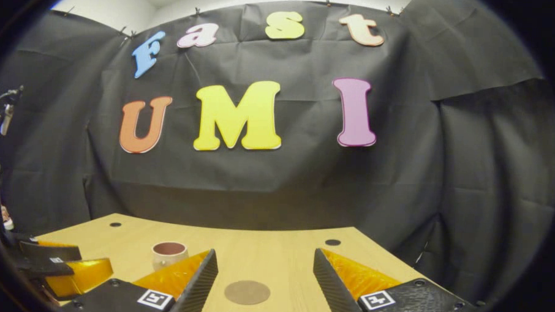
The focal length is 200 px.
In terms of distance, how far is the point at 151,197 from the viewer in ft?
2.280

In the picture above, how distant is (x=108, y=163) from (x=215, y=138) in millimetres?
614

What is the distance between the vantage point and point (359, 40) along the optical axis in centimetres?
74.5

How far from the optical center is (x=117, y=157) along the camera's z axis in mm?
718

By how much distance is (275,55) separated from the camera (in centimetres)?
80.5

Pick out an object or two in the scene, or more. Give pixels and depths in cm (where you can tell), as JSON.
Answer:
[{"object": "cup", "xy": [169, 255]}, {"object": "coaster", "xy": [247, 292], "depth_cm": 31.7}]

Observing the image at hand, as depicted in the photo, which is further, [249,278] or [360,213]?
[360,213]

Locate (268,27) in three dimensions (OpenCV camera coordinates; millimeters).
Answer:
(-38, -785, 838)

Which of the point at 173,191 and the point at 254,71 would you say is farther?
the point at 254,71

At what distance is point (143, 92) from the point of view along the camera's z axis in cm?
79.5

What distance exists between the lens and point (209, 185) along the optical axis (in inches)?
27.78

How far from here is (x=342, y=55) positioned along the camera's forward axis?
29.76 inches

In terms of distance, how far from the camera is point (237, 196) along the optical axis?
2.322ft

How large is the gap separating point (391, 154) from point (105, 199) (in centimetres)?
135.9

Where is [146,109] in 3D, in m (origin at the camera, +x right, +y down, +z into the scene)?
(-0.626, -0.267, 0.769)

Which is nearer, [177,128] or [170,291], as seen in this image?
[170,291]

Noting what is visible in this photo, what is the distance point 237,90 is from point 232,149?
29.3 cm

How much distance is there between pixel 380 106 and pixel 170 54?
3.577 feet
